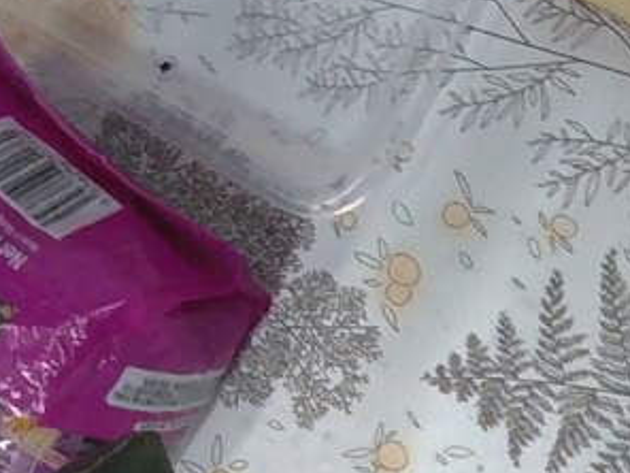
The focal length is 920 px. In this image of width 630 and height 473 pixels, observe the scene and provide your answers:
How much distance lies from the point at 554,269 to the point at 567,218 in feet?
0.053

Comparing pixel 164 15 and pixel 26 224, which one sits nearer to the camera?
pixel 26 224

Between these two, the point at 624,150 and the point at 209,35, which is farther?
the point at 209,35

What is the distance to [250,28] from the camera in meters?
0.318

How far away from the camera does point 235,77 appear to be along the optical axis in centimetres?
31.9

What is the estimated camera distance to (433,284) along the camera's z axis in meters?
0.292

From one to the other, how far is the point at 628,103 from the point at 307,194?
10.6cm

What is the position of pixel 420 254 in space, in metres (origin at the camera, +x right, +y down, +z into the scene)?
(0.034, 0.006, 0.294)

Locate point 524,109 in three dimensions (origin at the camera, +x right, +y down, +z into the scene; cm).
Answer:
(6.5, -3.9, 28.5)

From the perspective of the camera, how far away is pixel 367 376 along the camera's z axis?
29.7 centimetres

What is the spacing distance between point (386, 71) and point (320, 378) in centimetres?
10.1

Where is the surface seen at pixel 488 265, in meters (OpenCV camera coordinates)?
(0.055, 0.009, 0.286)

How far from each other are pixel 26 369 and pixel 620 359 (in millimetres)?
169

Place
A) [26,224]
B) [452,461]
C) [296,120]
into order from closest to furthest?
[26,224]
[452,461]
[296,120]

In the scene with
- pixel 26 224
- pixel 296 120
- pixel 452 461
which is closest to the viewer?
pixel 26 224

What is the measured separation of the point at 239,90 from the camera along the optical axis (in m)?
0.318

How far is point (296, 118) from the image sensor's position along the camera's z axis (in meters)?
0.311

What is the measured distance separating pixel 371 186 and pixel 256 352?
0.067 meters

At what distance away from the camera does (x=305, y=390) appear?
304 millimetres

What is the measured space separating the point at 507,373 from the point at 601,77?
95mm

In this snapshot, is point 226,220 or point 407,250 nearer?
point 407,250

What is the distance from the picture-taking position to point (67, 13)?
13.49 inches

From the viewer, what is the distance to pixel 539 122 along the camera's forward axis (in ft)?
0.930
